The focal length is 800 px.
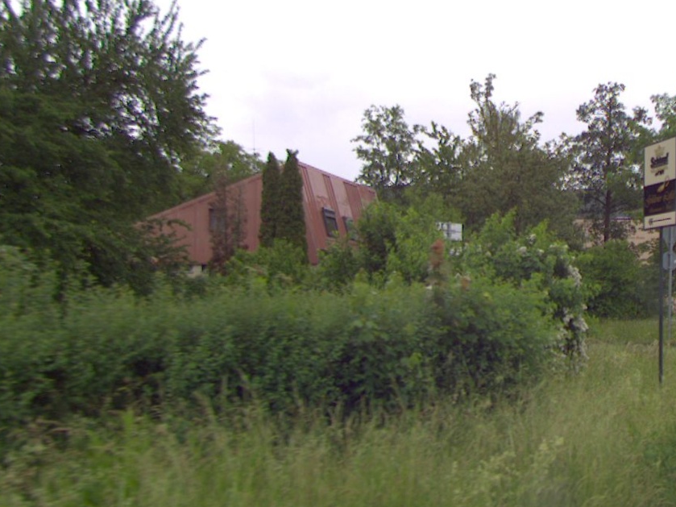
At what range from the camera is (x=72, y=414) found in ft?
16.4

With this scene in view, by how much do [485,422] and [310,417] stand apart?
1321mm

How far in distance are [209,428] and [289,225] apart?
2966cm

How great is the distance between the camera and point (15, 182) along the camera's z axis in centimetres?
1625

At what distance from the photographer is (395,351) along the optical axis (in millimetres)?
6058

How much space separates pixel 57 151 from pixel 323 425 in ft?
38.1

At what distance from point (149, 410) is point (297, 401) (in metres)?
0.99

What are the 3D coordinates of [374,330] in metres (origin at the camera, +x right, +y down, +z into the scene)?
(0.29, 0.57, 6.20)

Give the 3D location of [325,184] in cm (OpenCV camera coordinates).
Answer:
(-45, -340, 4208)

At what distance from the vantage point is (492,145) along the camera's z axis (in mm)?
15728

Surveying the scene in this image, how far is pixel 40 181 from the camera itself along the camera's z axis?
54.2 feet

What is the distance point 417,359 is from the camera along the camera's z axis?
628cm

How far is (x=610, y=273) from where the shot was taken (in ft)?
128

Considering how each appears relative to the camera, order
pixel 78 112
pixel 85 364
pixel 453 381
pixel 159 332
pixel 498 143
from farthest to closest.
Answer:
pixel 78 112 → pixel 498 143 → pixel 453 381 → pixel 159 332 → pixel 85 364

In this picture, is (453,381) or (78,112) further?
(78,112)

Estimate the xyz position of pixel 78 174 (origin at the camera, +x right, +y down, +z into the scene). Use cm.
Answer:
(-535, -156, 1835)

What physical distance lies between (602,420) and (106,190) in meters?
13.6

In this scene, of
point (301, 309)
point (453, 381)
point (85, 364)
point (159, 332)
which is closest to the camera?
point (85, 364)

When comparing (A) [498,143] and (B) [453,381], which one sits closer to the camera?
(B) [453,381]

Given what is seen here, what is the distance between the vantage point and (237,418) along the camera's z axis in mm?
5504

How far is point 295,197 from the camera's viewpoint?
3489cm

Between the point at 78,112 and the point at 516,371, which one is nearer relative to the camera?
the point at 516,371

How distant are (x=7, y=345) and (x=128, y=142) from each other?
1350cm
